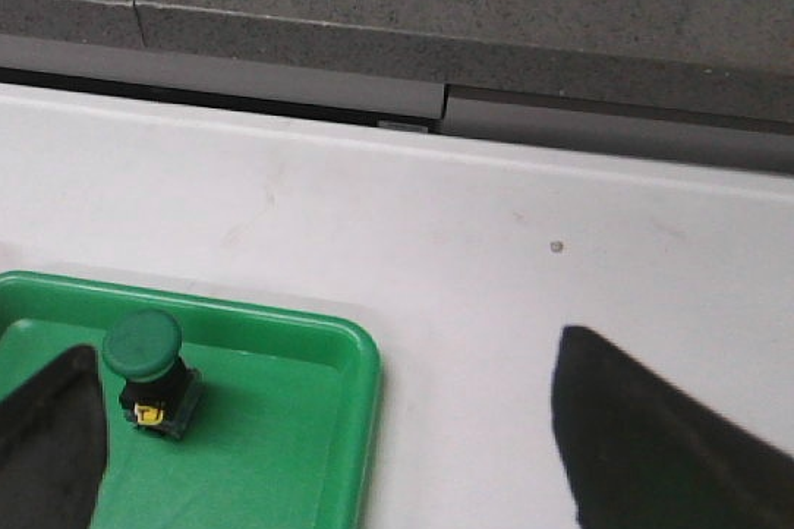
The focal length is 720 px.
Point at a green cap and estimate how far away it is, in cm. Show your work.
Position in the image: (144, 342)
Endpoints: (116, 372), (171, 317)
Size in the image = √((171 − 116)² + (372 − 317)²) = 78 px
True size ≈ 3.6 cm
Depth = focal length × true size ÷ size in the image = 720 × 3.6 ÷ 78 = 33.2 cm
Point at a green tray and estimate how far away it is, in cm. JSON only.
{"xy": [261, 481], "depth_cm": 38.4}
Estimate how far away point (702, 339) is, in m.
0.437
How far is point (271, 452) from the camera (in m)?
0.394
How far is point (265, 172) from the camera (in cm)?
53.3
